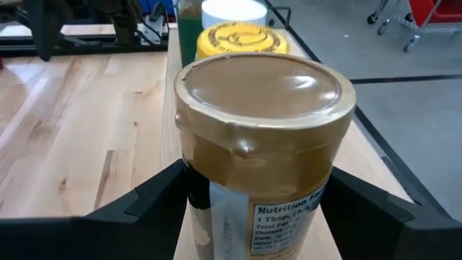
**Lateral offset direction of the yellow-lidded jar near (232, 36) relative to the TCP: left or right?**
Left

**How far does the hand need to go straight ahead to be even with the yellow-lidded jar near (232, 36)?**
3.4 cm

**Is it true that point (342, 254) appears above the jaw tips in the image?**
No

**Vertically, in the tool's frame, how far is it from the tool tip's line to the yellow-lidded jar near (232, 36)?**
Up: 5.9 cm

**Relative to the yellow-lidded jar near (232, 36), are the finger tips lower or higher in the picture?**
Lower

